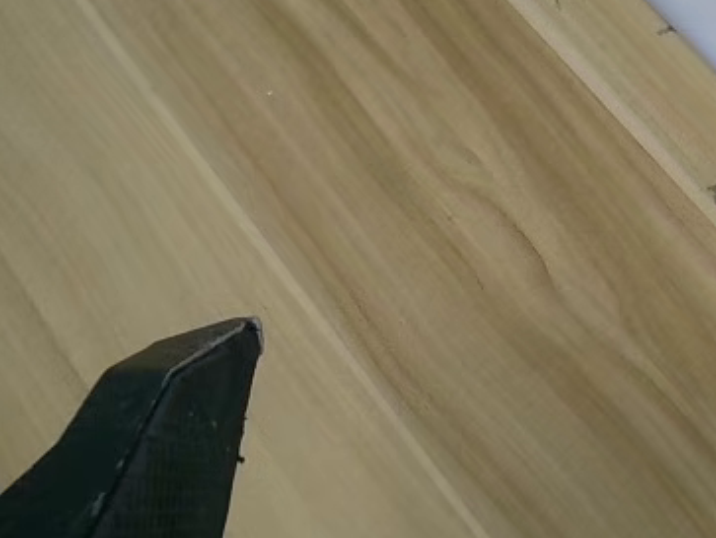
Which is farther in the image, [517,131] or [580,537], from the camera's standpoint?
[517,131]

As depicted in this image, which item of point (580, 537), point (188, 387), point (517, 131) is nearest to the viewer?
point (188, 387)

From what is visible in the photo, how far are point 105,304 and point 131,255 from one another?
0.055ft

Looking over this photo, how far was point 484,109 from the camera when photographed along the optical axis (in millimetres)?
268

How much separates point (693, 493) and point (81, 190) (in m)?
0.21

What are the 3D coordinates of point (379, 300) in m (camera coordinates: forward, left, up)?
(0.239, -0.007, -0.010)

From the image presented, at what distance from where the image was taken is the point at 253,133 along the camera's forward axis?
0.854 ft

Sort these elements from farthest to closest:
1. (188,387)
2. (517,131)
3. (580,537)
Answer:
(517,131) → (580,537) → (188,387)

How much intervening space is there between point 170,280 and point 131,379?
0.16m

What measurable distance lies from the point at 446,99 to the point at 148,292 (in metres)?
0.12

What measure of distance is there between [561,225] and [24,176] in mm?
171

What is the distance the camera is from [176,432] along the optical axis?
0.08 meters

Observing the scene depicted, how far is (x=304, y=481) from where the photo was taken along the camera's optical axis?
219mm

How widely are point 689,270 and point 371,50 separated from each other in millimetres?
135

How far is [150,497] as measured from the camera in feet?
0.24

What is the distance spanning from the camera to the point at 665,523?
217 millimetres

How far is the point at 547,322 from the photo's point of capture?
238mm

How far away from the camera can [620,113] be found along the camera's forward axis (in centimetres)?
27.0

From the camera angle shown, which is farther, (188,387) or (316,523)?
(316,523)

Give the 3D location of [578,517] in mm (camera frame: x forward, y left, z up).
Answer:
(216, -64, -72)

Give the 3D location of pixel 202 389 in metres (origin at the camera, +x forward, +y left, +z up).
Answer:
(0.087, 0.017, -0.013)

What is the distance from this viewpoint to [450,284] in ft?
0.79
